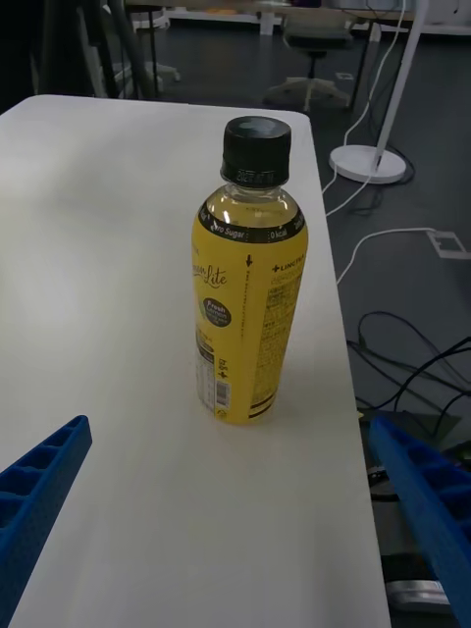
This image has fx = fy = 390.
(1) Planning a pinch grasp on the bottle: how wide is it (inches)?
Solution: The span of the bottle from edge to edge is 2.3 inches.
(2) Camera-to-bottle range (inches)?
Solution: Measured from the camera, the bottle is 7.7 inches away.
